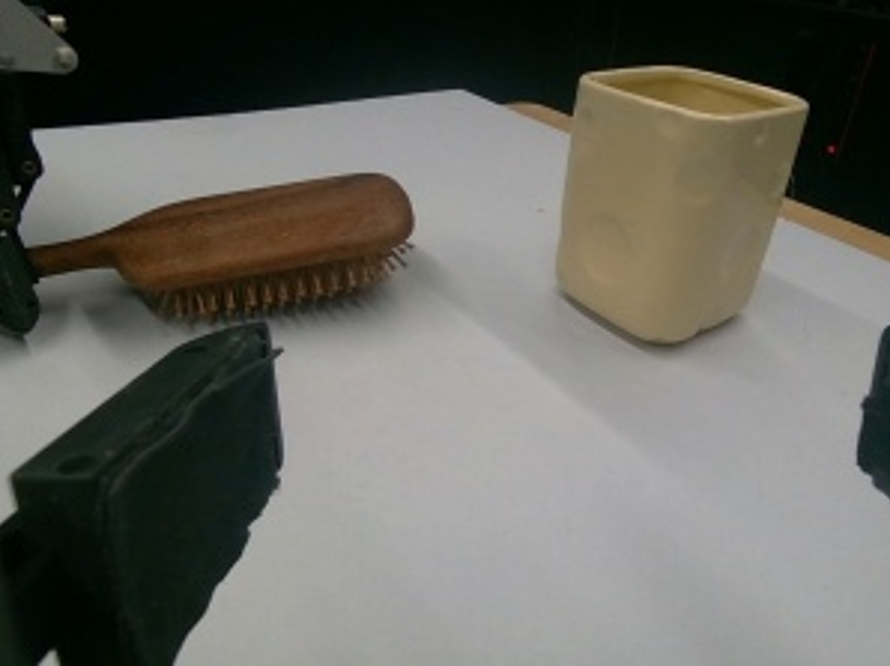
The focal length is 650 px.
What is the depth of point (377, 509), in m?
0.213
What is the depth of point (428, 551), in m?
0.201
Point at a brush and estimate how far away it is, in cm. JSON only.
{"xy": [255, 252], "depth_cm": 27.6}
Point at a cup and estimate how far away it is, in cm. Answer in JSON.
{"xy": [688, 135], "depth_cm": 24.8}
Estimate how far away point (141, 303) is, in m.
0.303
